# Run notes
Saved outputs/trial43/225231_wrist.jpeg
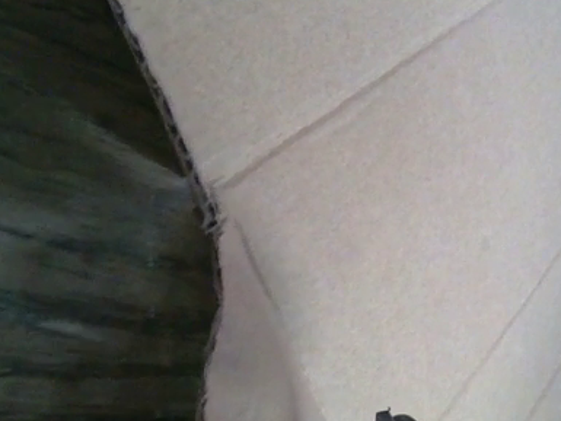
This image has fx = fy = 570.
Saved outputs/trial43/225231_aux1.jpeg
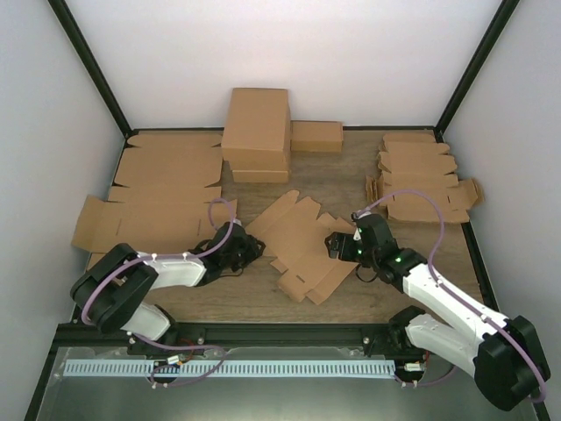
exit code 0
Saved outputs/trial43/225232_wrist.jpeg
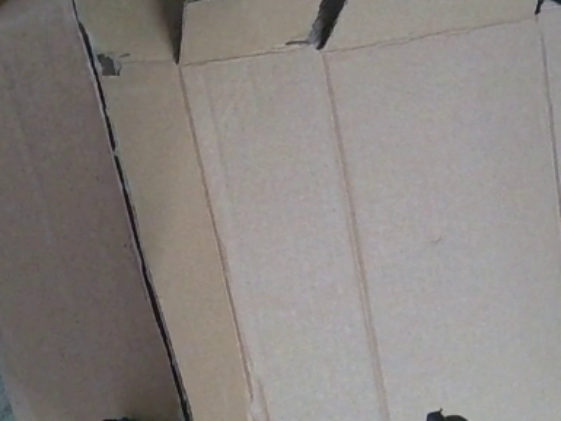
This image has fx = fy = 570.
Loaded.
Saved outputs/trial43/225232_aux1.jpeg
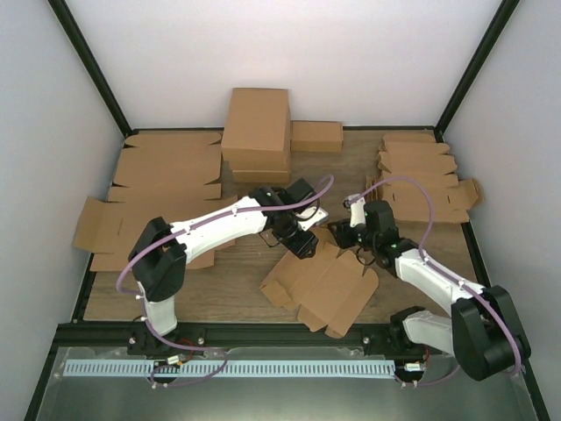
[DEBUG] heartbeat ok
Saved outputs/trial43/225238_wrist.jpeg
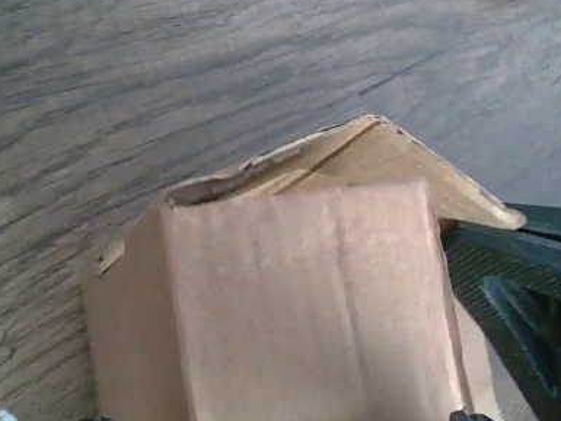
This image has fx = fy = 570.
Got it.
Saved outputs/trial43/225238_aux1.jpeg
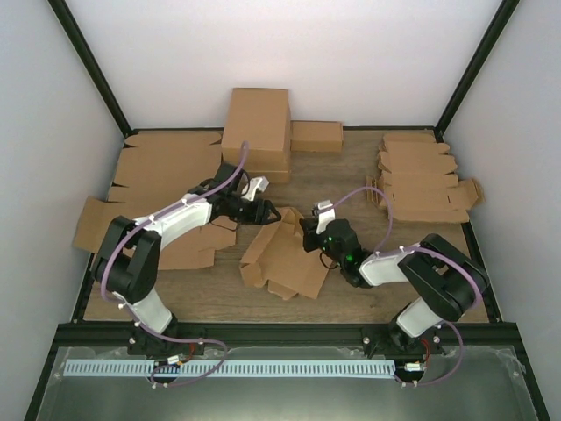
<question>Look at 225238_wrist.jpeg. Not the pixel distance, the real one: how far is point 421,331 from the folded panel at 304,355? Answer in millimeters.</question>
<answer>Around 24 mm</answer>
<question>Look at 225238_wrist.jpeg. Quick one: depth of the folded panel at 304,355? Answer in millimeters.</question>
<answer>Around 94 mm</answer>
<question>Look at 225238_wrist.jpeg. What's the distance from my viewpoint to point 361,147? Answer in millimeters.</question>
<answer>Around 133 mm</answer>
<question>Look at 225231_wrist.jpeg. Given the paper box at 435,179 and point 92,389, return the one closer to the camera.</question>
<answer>Point 92,389</answer>
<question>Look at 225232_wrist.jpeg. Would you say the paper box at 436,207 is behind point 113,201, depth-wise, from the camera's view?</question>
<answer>Yes</answer>
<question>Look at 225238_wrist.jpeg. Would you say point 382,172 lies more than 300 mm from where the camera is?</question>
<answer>No</answer>
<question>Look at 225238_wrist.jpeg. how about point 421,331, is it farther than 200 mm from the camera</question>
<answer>No</answer>
